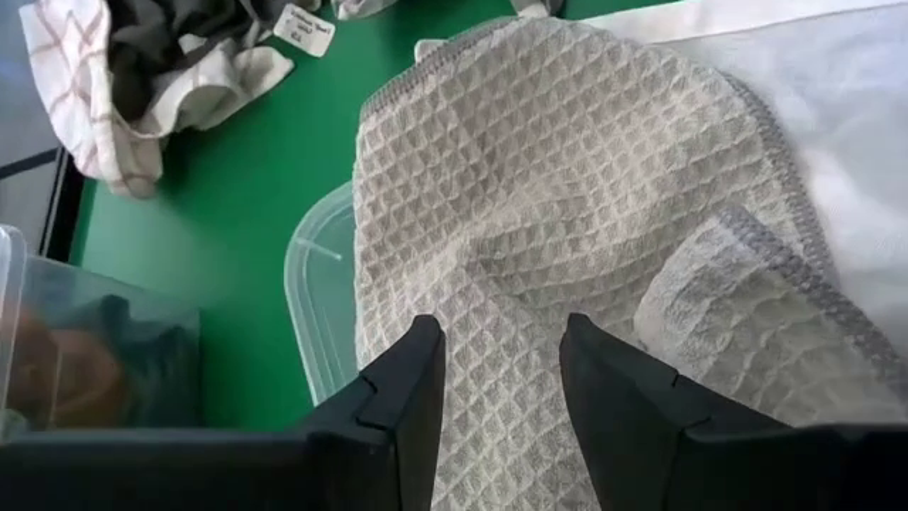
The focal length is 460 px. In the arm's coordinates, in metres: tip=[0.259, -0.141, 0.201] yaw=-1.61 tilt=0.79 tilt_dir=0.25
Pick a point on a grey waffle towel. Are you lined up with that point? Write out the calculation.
Grey waffle towel: pixel (569, 213)
Spot straight below the gripper: (523, 364)
Offset right in the image ≈ 0.018 m
Offset up in the image ≈ 0.052 m
Image right, in the arm's axes = (cos(yaw), sin(yaw)) = (cos(-1.61), sin(-1.61)) = (-0.039, -0.999)
Image up, in the arm's axes = (-sin(yaw), cos(yaw)) = (0.999, -0.039)
Move = offset right × image right + offset up × image up = 0.018 × (-0.039, -0.999) + 0.052 × (0.999, -0.039) = (0.051, -0.020) m
Goal = tip + move = (0.259, -0.141) + (0.051, -0.020) = (0.310, -0.161) m
Distance to move = √(0.051² + (-0.020)²) = 0.055 m
Lined up (within 0.02 m)? 0.055 ≥ 0.02, so no
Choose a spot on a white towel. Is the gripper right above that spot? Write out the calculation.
White towel: pixel (837, 115)
Spot straight below the gripper: (523, 364)
Offset right in the image ≈ 0.092 m
Offset up in the image ≈ 0.059 m
Image right, in the arm's axes = (cos(yaw), sin(yaw)) = (cos(-1.61), sin(-1.61)) = (-0.039, -0.999)
Image up, in the arm's axes = (-sin(yaw), cos(yaw)) = (0.999, -0.039)
Move = offset right × image right + offset up × image up = 0.092 × (-0.039, -0.999) + 0.059 × (0.999, -0.039) = (0.055, -0.094) m
Goal = tip + move = (0.259, -0.141) + (0.055, -0.094) = (0.314, -0.235) m
Distance to move = √(0.055² + (-0.094)²) = 0.109 m
Lined up (within 0.02 m)? 0.109 ≥ 0.02, so no
